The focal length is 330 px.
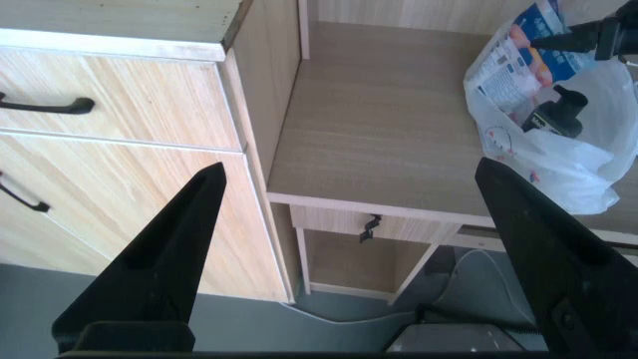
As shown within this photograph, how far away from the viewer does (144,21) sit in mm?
305

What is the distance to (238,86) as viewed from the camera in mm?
346

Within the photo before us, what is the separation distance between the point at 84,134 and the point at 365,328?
37.11 inches

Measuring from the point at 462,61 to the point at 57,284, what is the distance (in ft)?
4.706

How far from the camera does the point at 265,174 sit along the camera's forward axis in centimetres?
50.3

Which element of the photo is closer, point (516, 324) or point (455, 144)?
point (455, 144)

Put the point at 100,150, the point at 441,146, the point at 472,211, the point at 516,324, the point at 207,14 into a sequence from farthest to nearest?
the point at 516,324 > the point at 441,146 > the point at 472,211 > the point at 100,150 > the point at 207,14

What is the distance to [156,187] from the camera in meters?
0.514

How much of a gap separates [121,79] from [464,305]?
1.145 metres

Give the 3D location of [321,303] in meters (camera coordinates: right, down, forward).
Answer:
(0.016, 0.379, 1.110)

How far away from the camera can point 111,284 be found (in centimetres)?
7.8

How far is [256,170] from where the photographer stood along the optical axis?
0.470m

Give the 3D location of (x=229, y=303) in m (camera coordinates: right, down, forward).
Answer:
(-0.286, 0.377, 1.107)

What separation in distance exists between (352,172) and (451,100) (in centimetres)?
26.1

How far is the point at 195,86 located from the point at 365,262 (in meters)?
0.864

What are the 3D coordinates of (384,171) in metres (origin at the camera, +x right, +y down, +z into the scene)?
(0.108, -0.029, 0.536)

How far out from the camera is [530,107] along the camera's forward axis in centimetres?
51.5

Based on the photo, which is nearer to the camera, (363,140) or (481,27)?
(363,140)

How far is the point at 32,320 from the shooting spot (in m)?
1.105

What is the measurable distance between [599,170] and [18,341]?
154.0cm

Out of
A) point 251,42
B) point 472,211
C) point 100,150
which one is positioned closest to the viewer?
point 251,42

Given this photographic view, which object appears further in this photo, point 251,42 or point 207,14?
point 251,42

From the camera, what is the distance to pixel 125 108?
0.370 meters
